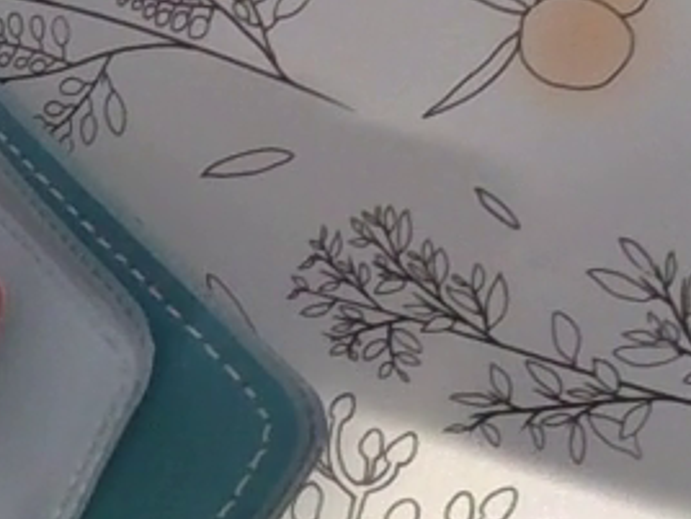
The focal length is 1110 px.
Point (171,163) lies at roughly 12.7 centimetres from the camera.
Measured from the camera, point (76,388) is 10.4 centimetres away.
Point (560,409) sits 11.7 centimetres from the camera.
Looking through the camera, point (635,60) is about 11.0 centimetres away.
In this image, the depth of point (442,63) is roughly 11.6 centimetres.
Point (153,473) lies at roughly 10.5 centimetres from the camera.
